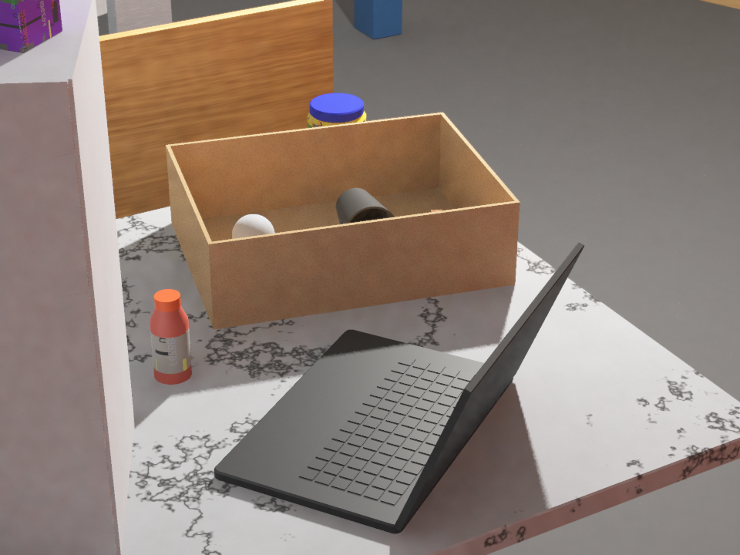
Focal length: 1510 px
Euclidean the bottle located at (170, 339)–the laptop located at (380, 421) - 0.26 m
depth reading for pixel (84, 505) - 1.45 m
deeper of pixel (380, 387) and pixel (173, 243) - pixel (173, 243)
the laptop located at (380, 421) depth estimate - 1.68 m
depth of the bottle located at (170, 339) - 1.74 m
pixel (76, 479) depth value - 1.44 m
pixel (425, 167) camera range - 2.19 m
